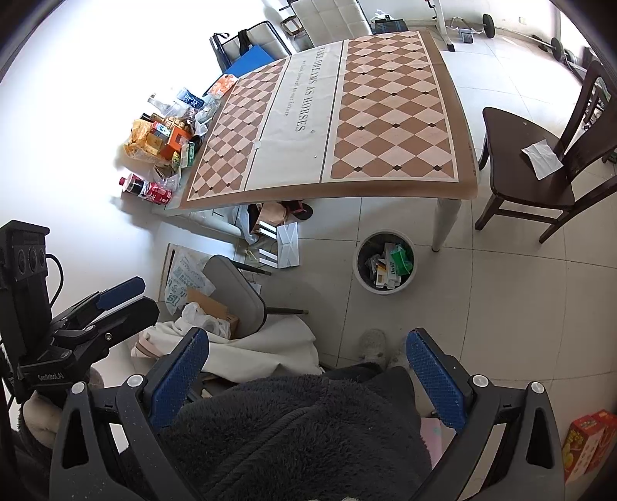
Which is closer to the camera if you compare the point at [230, 126] and the grey chair @ [235, 293]? the point at [230, 126]
Which is further into the scene, the point at [353, 306] or the point at [482, 380]? the point at [353, 306]
Camera distance of the point at [413, 96]? about 16.9 inches
which is deeper the point at [204, 152] or the point at [435, 271] the point at [435, 271]
